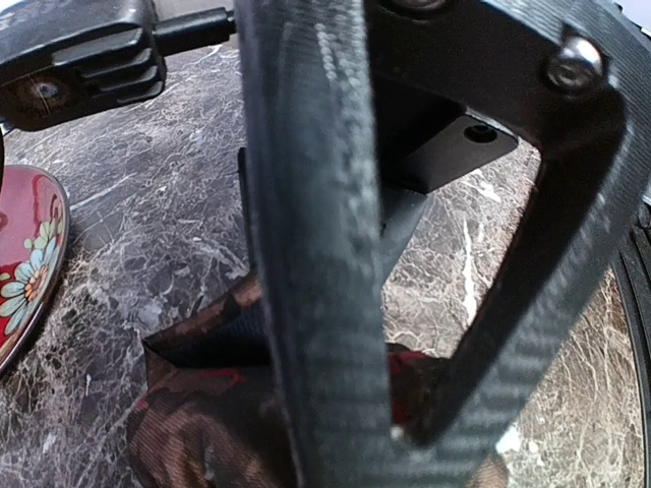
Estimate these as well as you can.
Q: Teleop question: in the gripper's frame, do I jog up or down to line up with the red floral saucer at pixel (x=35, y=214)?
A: up
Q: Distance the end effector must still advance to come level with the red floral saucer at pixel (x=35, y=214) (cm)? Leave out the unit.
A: 7
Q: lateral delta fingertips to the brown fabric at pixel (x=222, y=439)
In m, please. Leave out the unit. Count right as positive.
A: -0.02
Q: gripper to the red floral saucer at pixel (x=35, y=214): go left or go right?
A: left
